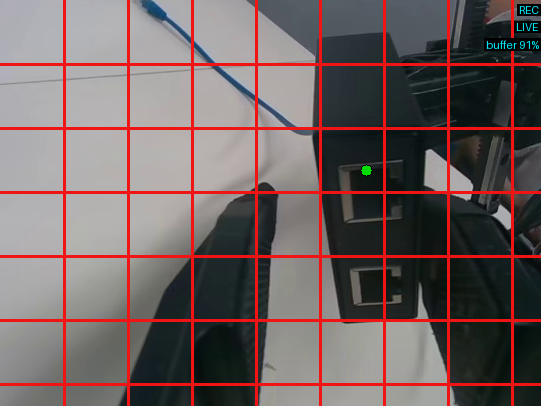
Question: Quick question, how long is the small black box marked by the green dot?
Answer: 0.077 m.

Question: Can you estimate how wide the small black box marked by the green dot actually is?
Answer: 0.021 m.

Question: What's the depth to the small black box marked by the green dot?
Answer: 0.080 m.

